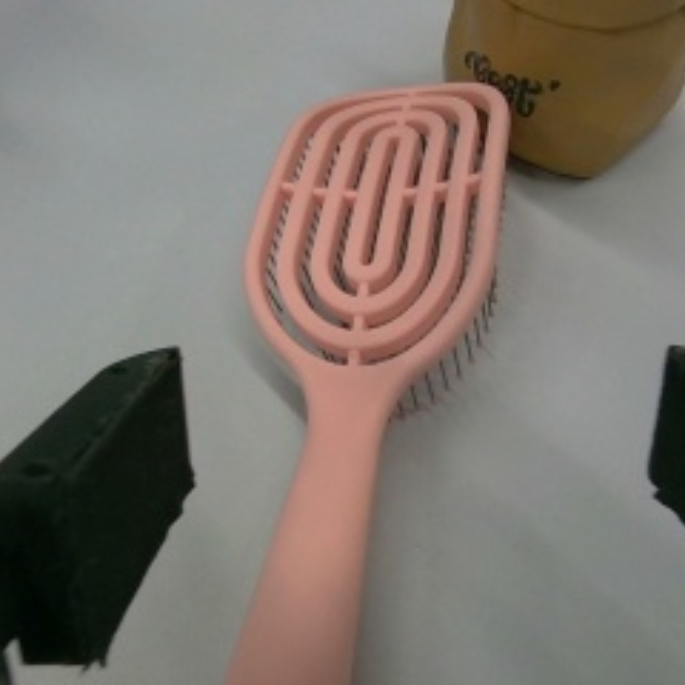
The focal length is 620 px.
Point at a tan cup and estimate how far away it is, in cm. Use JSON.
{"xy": [583, 61], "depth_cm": 18.2}
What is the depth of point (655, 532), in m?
0.157
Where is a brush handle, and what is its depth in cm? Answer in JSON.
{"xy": [295, 649], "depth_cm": 12.1}
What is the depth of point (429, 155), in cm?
18.7
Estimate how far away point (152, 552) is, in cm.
8.5
